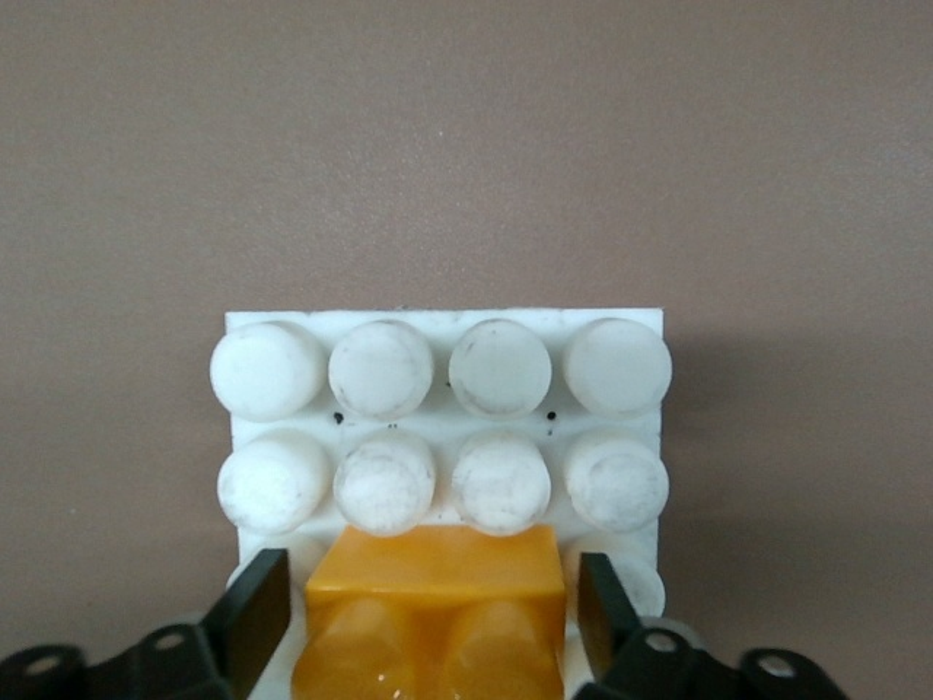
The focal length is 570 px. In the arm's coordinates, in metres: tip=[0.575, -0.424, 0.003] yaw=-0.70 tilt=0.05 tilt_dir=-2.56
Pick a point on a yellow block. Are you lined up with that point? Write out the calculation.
Yellow block: at (436, 613)
Where the gripper would land: (435, 570)
Error right in the picture ≈ 0.003 m
Error up in the picture ≈ 0.003 m
Picture right, in the arm's axes = (cos(yaw), sin(yaw)) = (cos(-0.70), sin(-0.70)) = (0.765, -0.644)
Picture up, in the arm's axes = (-sin(yaw), cos(yaw)) = (0.644, 0.765)
Move = error right × picture right + error up × picture up = 0.003 × (0.765, -0.644) + 0.003 × (0.644, 0.765) = (0.004, 0.000) m
Target = tip + move = (0.575, -0.424) + (0.004, 0.000) = (0.579, -0.424) m
Length of the move = √(0.004² + 0.000²) = 0.004 m
Lined up (within 0.02 m)? 0.004 < 0.02, so yes
